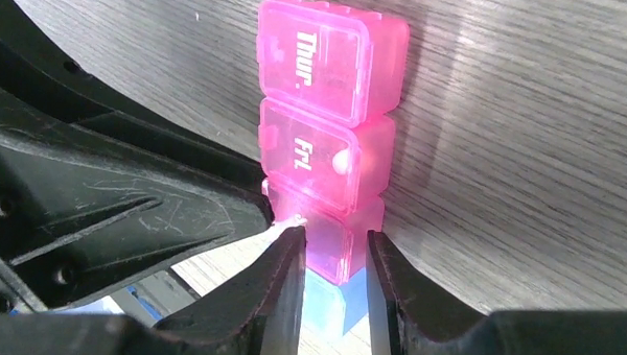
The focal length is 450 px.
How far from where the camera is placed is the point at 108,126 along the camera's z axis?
160mm

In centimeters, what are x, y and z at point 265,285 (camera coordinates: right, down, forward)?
(-1.0, 2.2, 9.4)

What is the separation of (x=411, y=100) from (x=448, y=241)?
45mm

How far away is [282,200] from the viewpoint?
15.1cm

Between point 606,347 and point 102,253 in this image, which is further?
point 102,253

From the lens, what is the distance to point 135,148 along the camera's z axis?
147mm

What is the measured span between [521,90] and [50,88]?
146 mm

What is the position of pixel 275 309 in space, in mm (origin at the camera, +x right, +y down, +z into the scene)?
(-7, 25, 87)

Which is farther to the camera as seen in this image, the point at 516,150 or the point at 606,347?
the point at 516,150

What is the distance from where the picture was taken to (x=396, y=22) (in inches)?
4.58

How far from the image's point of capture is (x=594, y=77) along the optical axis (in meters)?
0.096

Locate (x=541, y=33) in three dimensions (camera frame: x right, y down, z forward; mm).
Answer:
(52, -33, 100)

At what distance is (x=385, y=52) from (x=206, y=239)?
86 mm

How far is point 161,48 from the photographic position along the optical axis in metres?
0.214

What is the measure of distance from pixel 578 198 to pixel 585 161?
0.010 metres

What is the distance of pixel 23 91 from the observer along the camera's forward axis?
0.156 m

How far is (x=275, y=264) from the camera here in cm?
10.7

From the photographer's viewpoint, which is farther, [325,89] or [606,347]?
[325,89]

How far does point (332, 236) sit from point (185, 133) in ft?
0.219

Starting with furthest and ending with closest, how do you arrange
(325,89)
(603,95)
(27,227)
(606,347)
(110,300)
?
1. (110,300)
2. (27,227)
3. (325,89)
4. (603,95)
5. (606,347)

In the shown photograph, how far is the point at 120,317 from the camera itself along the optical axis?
1.40 inches

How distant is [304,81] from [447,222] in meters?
0.061

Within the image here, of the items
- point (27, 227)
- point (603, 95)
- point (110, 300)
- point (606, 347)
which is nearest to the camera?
point (606, 347)
